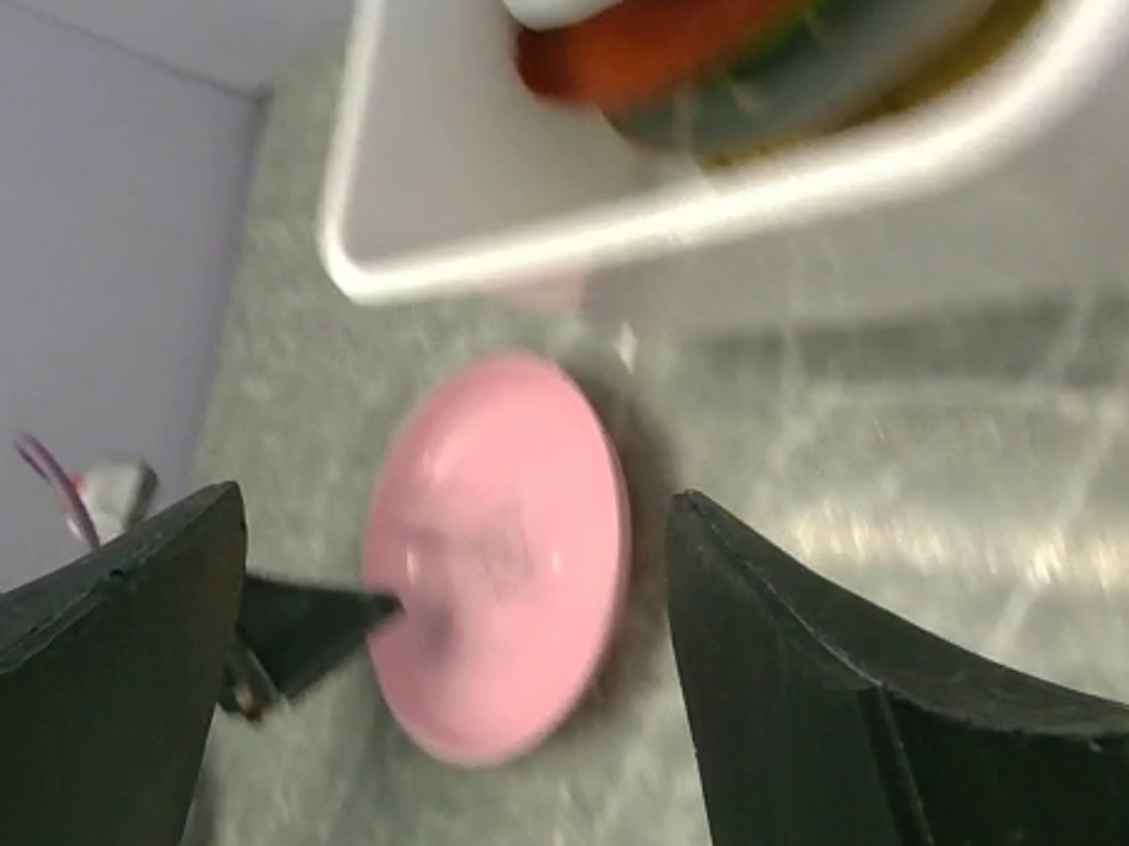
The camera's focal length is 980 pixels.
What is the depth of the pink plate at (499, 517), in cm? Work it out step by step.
Actual span ~ 20.2 cm
Edge pixels: (496, 358), (496, 762)
Span in pixels = 762 - 358 = 404 px
Depth = focal length * actual span / span in pixels = 980 * 20.2 / 404 = 49.0 cm
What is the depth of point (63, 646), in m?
0.087
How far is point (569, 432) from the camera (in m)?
0.472
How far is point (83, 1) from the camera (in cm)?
80.7
